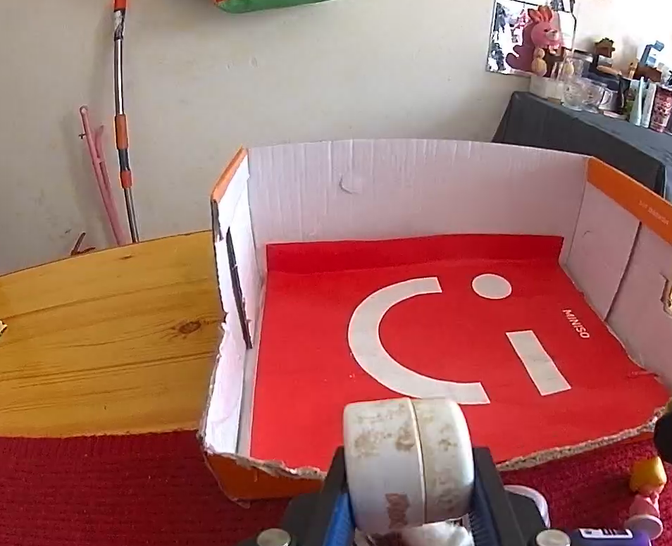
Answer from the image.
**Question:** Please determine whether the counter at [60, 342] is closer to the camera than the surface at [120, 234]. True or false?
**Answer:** true

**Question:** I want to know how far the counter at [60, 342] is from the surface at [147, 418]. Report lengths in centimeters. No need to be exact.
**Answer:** Somewhere around 14 cm.

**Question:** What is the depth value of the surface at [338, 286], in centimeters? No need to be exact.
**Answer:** It's about 34 cm away.

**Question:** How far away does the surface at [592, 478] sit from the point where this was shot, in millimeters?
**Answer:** Roughly 181 mm from the viewpoint.

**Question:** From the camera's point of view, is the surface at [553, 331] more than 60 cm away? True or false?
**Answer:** false

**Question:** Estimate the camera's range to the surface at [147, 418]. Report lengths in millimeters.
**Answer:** Around 243 mm.

